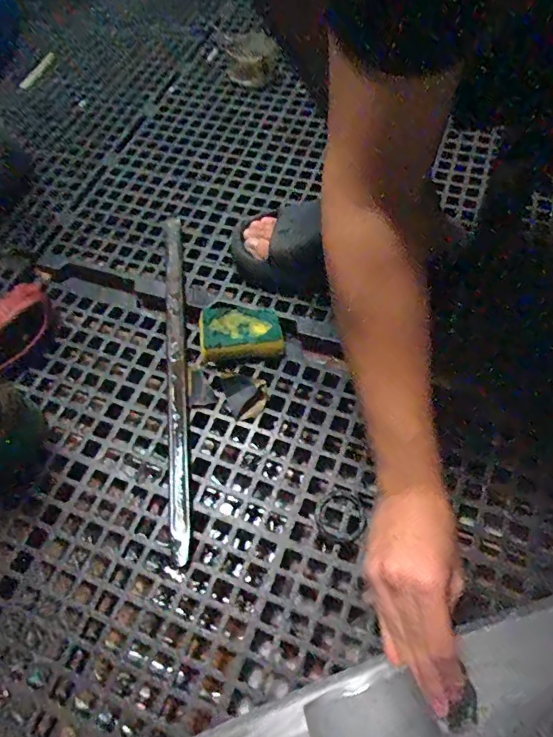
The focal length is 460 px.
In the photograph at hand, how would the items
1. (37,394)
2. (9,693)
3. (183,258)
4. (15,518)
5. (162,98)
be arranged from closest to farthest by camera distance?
(9,693) → (15,518) → (37,394) → (183,258) → (162,98)

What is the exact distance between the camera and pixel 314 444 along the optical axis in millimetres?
506

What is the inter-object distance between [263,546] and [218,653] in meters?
0.099

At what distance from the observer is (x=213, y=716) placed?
15.62 inches

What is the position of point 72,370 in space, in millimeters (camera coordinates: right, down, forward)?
(-251, 3, 573)

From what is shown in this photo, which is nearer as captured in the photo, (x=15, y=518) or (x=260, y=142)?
(x=260, y=142)

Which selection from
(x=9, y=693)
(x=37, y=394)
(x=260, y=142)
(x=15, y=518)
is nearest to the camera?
(x=260, y=142)

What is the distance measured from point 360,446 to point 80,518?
0.301 m

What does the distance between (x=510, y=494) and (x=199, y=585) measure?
0.317 metres

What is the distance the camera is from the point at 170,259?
651mm

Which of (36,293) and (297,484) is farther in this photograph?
(36,293)

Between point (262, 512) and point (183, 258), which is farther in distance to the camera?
point (183, 258)

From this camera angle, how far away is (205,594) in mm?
441

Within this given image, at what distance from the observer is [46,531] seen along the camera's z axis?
471 mm

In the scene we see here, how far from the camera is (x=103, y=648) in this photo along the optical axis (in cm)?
43.1

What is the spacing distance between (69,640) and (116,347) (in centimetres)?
31.7

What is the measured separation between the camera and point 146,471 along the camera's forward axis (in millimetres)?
506

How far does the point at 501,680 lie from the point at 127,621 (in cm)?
32.3

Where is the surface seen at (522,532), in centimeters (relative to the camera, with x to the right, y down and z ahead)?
(23.9, 15.9, 44.9)

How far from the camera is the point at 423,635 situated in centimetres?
33.9

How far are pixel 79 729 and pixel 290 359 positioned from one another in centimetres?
40.6

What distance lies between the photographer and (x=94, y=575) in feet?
1.491

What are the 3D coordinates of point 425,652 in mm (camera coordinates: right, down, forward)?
(109, 208, 339)
